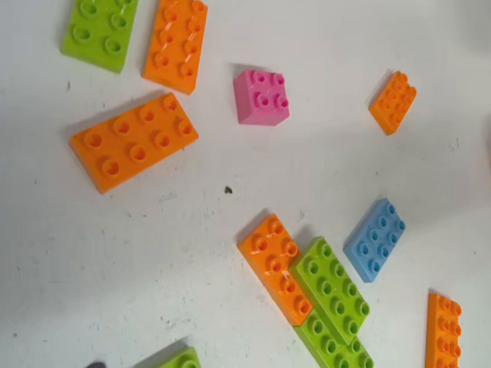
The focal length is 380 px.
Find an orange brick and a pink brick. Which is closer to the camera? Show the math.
Orange brick: at (149, 132), depth ≈ 22.5 cm
Pink brick: at (259, 87), depth ≈ 27.0 cm
Depths: 22.5 < 27.0
Closer to the camera: orange brick
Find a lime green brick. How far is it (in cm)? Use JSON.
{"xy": [103, 13], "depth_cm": 22.7}
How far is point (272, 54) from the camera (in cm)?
31.1
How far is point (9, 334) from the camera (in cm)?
17.4
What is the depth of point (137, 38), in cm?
24.6
